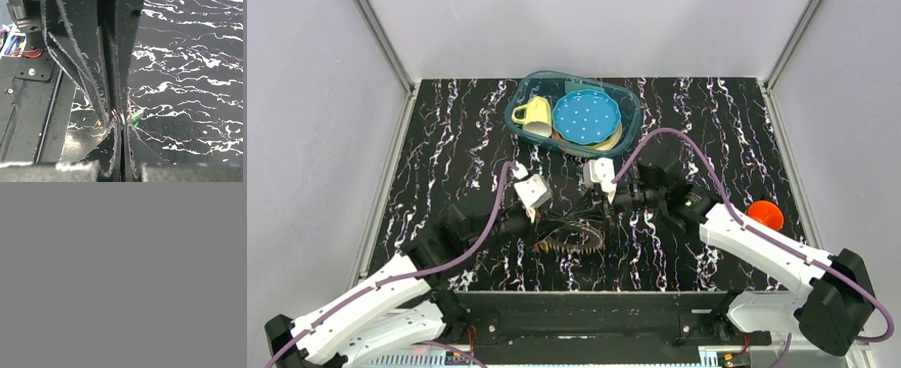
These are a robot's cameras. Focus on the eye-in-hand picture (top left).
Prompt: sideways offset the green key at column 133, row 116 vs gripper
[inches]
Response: 0.8 inches right, roughly.

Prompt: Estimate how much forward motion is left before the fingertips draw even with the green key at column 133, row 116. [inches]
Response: 6.1 inches.

